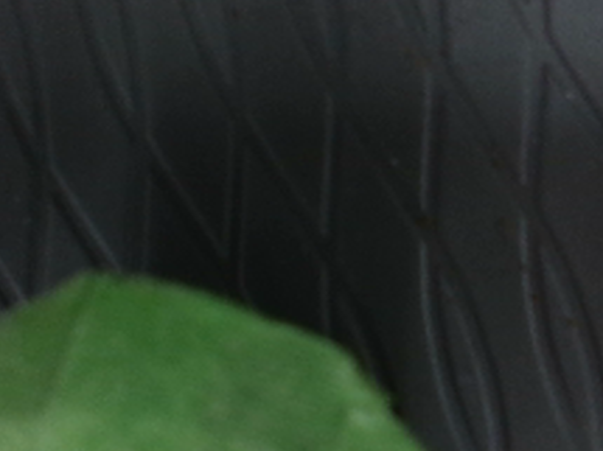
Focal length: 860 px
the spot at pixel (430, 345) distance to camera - 8 cm
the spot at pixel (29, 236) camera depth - 9 cm
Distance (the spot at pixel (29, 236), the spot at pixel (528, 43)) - 5 cm
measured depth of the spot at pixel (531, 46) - 8 cm
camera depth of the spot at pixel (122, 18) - 9 cm
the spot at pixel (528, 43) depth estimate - 8 cm
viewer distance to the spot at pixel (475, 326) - 8 cm
